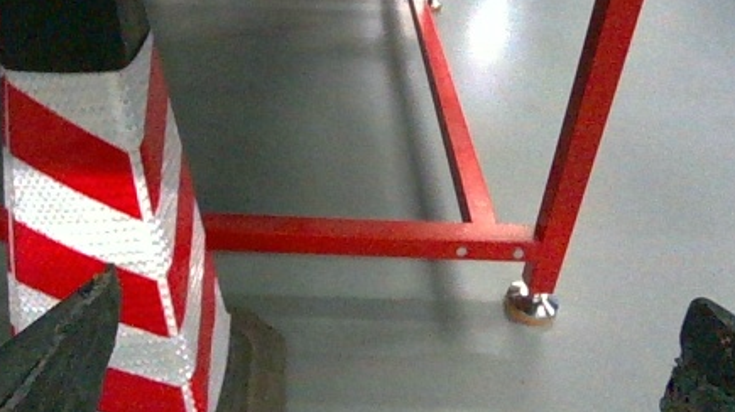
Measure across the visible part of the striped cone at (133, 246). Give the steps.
True size ≈ 19.1 cm
Edges: (9, 280), (202, 228)
Size in pixels = √((202 - 9)² + (280 - 228)²) = 200 px
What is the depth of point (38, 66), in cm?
53.0
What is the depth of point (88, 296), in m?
0.10
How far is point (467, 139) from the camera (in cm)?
113.7
